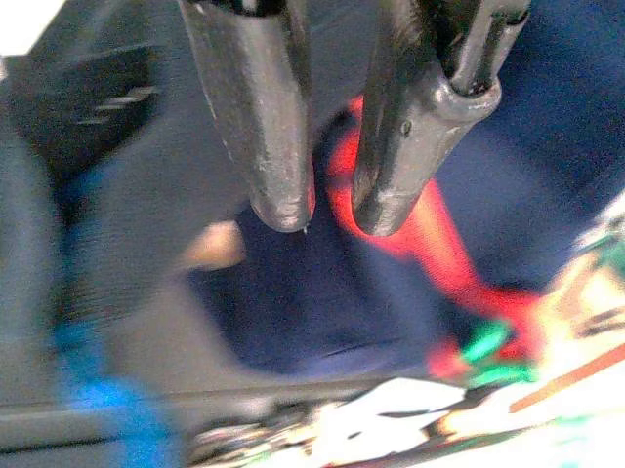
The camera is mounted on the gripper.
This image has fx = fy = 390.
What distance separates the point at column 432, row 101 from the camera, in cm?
Its depth is about 6.0 centimeters.
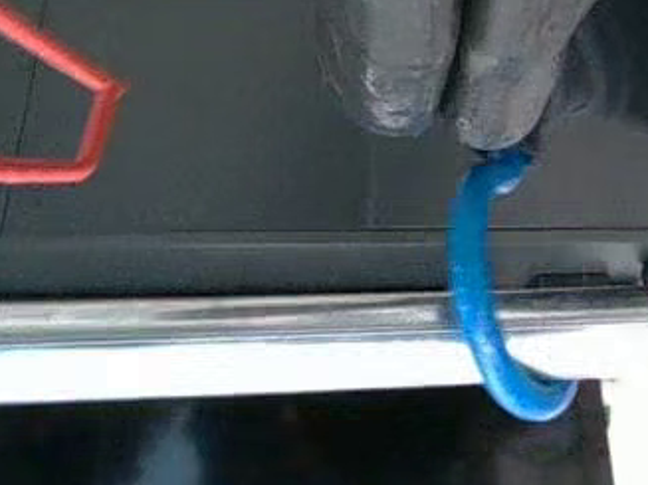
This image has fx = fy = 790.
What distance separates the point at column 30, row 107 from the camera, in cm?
Its depth is about 91.9 centimeters.
